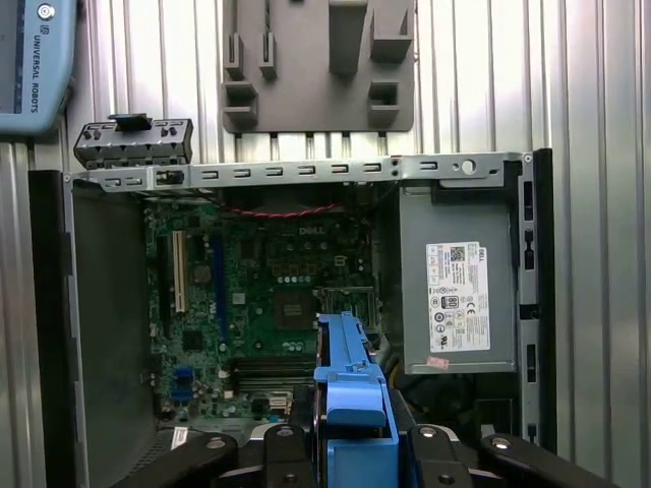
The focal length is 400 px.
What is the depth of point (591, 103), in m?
0.436
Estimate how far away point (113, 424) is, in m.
0.344
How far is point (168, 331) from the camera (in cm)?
43.0
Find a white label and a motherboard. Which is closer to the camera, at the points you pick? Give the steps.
White label: pixel (458, 264), depth ≈ 28.5 cm
Motherboard: pixel (240, 285), depth ≈ 43.3 cm
Comparison: 28.5 < 43.3
Closer: white label
